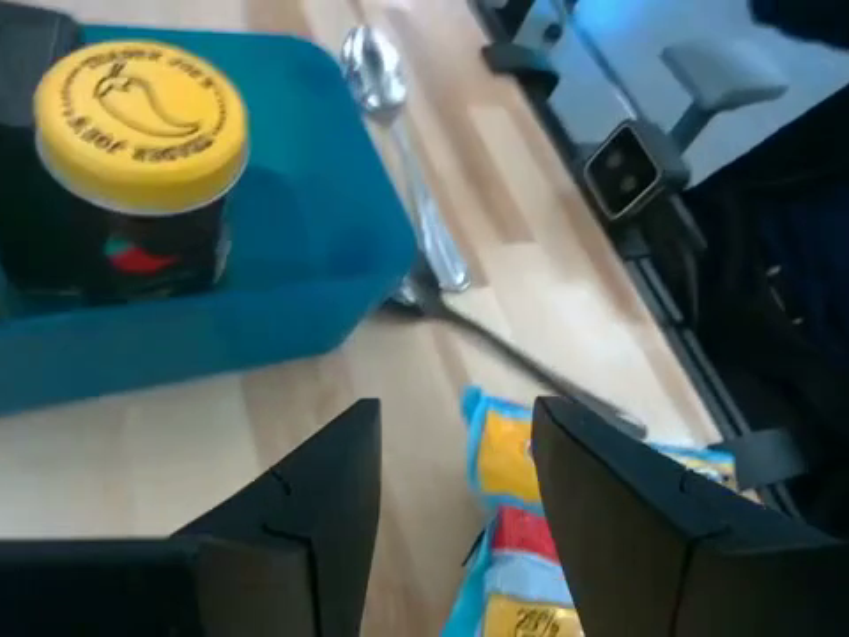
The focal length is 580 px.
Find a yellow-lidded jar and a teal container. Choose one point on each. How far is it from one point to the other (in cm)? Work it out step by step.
Yellow-lidded jar: pixel (137, 105), depth ≈ 13.7 cm
Teal container: pixel (322, 257), depth ≈ 27.1 cm
Offset across the image ≈ 3.2 cm
Depth offset = 27.1 - 13.7 = 13.4 cm
Total distance = √(offset across the image² + depth offset²) = √(3.2² + 13.4²) = 13.8 cm
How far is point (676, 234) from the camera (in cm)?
32.3
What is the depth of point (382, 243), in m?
0.224
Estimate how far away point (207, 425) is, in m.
0.215
